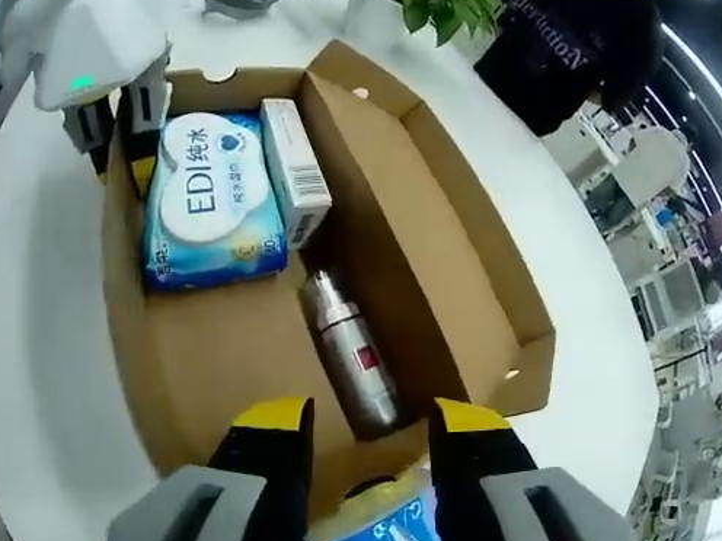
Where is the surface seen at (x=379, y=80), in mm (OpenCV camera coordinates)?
(18, -193, 270)

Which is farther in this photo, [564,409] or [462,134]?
[462,134]

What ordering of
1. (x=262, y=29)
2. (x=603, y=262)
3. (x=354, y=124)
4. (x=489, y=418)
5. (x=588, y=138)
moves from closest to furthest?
(x=489, y=418) → (x=354, y=124) → (x=262, y=29) → (x=603, y=262) → (x=588, y=138)

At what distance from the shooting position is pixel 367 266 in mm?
201

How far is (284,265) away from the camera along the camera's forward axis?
8.20 inches

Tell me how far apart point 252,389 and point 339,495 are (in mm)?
99

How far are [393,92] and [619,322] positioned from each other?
26.87 inches

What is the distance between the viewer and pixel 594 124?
142.76 inches

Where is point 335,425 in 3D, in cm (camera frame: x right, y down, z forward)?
(-1.8, 11.1, 20.0)

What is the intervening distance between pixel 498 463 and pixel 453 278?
0.528 feet

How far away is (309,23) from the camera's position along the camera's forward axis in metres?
0.48

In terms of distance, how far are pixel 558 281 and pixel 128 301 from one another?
1.751 feet

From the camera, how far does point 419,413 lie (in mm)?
182

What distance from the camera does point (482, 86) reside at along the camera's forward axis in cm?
74.7

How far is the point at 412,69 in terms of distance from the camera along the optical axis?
55.6cm

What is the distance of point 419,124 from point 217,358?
0.31 meters

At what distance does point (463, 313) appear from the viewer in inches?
7.85

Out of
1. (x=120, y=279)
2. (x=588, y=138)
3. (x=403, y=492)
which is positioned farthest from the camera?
(x=588, y=138)

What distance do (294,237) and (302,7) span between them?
2.213 ft

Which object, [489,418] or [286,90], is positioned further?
[286,90]

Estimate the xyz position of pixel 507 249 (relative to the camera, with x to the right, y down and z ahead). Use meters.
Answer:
(0.143, -0.020, 0.276)

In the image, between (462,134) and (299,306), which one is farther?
(462,134)

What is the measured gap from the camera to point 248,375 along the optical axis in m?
0.19
